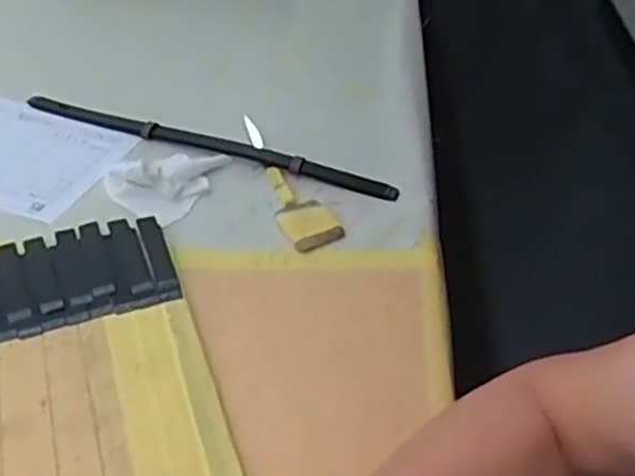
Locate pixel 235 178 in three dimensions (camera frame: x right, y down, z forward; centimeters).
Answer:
(-7.7, -5.6, 71.2)

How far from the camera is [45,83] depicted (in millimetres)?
996

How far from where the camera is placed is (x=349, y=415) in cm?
50.2

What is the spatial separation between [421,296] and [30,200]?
367mm

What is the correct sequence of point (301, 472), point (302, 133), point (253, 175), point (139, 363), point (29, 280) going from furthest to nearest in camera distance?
point (302, 133) > point (253, 175) > point (29, 280) > point (139, 363) > point (301, 472)

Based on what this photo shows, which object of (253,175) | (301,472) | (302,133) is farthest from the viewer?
(302,133)

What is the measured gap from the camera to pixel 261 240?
0.639 metres

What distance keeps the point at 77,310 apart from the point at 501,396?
1.052 ft

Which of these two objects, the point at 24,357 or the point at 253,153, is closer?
the point at 24,357

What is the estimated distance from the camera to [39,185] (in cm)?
70.8

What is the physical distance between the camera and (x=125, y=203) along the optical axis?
687mm

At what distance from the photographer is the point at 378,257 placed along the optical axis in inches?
24.31

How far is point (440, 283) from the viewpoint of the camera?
59.8 centimetres

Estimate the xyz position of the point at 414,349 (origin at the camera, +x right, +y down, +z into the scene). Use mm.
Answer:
(69, 80, 539)

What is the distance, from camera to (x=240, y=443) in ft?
1.626

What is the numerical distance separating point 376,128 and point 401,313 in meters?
0.298

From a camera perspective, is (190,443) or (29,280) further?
(29,280)

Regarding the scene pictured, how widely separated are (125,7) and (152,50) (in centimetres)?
5.8

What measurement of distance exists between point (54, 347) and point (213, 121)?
45.9cm

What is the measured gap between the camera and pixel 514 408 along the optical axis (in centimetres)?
43.0

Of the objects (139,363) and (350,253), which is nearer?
(139,363)

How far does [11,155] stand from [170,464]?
40.4cm

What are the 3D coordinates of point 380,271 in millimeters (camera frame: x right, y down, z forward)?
(50, 27, 606)
